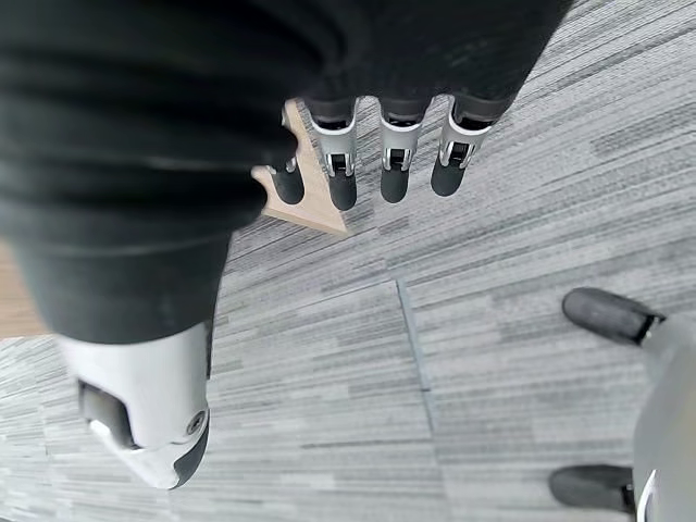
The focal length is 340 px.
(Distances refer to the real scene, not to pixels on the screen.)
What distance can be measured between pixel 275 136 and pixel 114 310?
42mm

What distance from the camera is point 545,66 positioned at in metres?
0.581

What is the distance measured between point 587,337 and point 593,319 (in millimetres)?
32

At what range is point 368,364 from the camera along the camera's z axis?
28.99 inches

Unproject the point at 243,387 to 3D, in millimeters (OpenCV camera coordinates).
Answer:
(-237, 297, 933)

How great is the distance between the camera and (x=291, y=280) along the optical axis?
85.6 cm

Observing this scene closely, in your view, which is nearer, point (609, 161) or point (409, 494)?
point (609, 161)

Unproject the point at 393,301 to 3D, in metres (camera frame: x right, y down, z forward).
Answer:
(0.129, 0.050, 0.711)

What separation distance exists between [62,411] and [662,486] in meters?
1.970

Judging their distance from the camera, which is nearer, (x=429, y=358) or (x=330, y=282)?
(x=429, y=358)

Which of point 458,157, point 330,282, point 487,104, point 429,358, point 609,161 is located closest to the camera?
point 487,104

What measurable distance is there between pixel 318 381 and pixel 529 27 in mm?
792

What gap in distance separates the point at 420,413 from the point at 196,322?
687 mm

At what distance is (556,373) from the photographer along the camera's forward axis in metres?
0.563

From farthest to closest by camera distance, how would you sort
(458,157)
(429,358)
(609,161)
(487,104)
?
(429,358) → (609,161) → (458,157) → (487,104)

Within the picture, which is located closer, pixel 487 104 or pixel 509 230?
pixel 487 104

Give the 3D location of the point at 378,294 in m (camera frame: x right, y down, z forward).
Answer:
(0.102, 0.035, 0.728)

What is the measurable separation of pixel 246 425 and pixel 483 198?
792 millimetres

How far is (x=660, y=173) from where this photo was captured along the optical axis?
1.646 ft

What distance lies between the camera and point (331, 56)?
0.207 ft

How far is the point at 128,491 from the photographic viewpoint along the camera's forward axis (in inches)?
47.88

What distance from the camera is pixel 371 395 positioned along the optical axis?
0.731 meters

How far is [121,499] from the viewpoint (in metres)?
1.242
